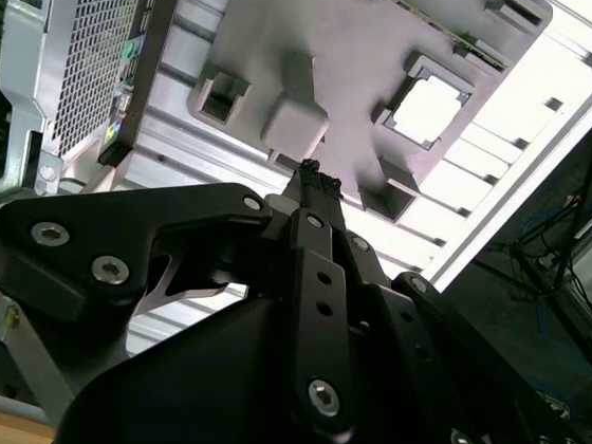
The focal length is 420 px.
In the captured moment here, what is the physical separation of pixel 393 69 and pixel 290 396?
321 millimetres

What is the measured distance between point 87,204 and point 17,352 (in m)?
0.030

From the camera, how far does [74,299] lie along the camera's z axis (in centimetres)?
6.5

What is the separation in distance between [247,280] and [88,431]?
63 millimetres

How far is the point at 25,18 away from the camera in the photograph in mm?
167

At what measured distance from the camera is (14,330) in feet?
0.233

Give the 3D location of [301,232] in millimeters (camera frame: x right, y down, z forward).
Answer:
(1, 3, 111)

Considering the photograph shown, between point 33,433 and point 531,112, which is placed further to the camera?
point 33,433

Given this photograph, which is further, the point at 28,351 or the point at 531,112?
the point at 531,112

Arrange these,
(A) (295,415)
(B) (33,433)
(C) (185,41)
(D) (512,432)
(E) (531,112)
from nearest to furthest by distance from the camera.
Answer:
(A) (295,415) < (D) (512,432) < (C) (185,41) < (E) (531,112) < (B) (33,433)

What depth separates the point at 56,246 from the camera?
0.070 m

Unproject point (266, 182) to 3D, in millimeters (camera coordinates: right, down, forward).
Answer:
(-28, -38, 398)

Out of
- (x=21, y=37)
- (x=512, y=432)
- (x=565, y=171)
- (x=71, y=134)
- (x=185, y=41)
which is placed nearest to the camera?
(x=512, y=432)

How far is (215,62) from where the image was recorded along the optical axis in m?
0.334

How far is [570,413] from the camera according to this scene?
1.929m

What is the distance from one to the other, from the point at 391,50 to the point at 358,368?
30.0cm

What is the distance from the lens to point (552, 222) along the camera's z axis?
1308 millimetres

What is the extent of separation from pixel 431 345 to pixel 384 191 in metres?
0.315

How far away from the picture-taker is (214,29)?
1.069 feet

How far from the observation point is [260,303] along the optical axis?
3.38 inches

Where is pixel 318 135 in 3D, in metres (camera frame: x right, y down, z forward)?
(0.012, -0.045, 0.221)

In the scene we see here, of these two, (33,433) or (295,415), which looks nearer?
(295,415)

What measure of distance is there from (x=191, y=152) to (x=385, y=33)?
0.193m
